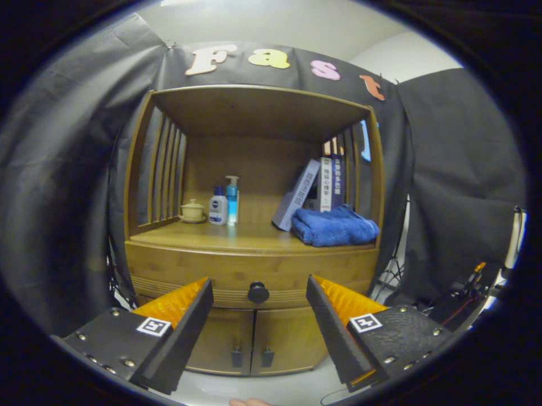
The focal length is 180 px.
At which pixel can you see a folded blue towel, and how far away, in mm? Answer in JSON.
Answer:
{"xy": [334, 226], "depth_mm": 350}

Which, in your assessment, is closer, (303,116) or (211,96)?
(211,96)

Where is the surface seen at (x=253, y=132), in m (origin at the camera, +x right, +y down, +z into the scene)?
(-0.059, -0.290, 0.620)

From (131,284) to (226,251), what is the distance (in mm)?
679

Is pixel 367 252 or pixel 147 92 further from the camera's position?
pixel 147 92

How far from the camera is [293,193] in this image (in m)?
0.54

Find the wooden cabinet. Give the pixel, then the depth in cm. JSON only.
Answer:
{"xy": [152, 170], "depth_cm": 37.8}

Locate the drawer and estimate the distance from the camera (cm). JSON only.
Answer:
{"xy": [250, 273], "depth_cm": 30.1}

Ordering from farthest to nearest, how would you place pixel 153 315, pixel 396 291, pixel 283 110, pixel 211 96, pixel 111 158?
pixel 396 291 > pixel 111 158 > pixel 283 110 > pixel 211 96 > pixel 153 315

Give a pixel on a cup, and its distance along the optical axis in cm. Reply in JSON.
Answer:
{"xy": [192, 211], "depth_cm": 54.1}

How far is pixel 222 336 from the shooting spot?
0.30 meters

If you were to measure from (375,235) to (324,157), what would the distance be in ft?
1.04

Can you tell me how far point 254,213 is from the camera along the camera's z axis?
677 millimetres

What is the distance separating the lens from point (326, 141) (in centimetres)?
67.4

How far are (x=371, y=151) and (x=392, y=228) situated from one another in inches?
32.74

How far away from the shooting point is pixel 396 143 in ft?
2.93

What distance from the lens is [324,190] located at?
0.54 m

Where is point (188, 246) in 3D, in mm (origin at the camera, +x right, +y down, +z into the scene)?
(-148, 89, 303)

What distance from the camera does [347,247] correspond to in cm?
35.1

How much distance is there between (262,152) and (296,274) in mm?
530

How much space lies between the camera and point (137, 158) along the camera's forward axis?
0.29m
